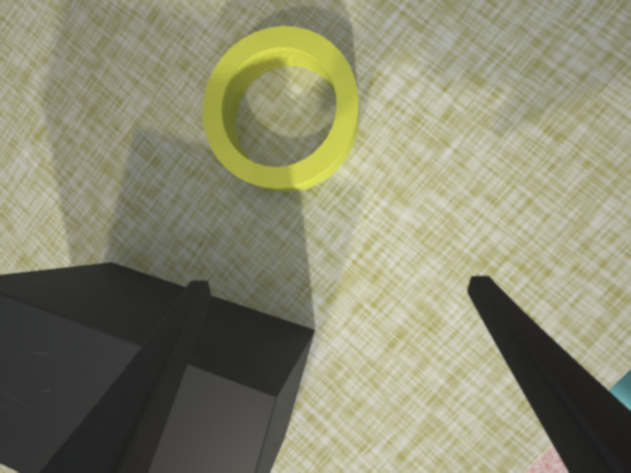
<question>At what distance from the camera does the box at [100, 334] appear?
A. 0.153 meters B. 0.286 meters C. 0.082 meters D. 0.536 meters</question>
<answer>A. 0.153 meters</answer>
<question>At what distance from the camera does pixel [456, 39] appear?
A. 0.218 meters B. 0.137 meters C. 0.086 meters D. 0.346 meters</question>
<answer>A. 0.218 meters</answer>
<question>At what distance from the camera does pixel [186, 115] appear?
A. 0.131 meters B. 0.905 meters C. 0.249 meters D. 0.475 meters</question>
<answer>C. 0.249 meters</answer>
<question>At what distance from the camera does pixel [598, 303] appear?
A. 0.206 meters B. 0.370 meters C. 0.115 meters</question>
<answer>A. 0.206 meters</answer>
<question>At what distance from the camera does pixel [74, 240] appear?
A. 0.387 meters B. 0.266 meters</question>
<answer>B. 0.266 meters</answer>
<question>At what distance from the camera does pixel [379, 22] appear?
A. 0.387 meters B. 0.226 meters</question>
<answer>B. 0.226 meters</answer>
